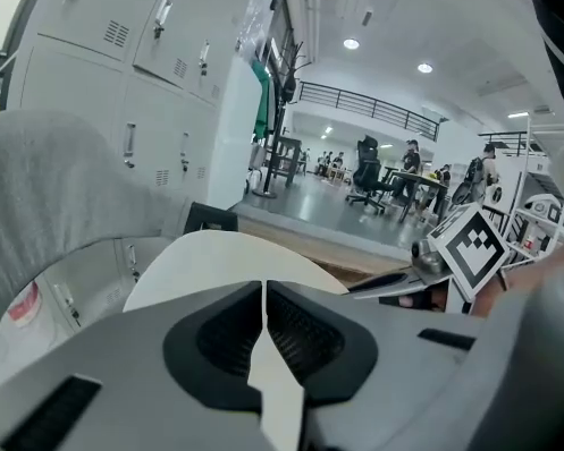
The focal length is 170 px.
Q: Work out which of point <149, 188> and point <244, 73> is closer to the camera.
A: point <149, 188>
Q: Please tell me the depth of point <254, 66> as seen from the camera. Use mm.
A: 1277
Q: Give me the depth of point <219, 119>. Use mm.
A: 838
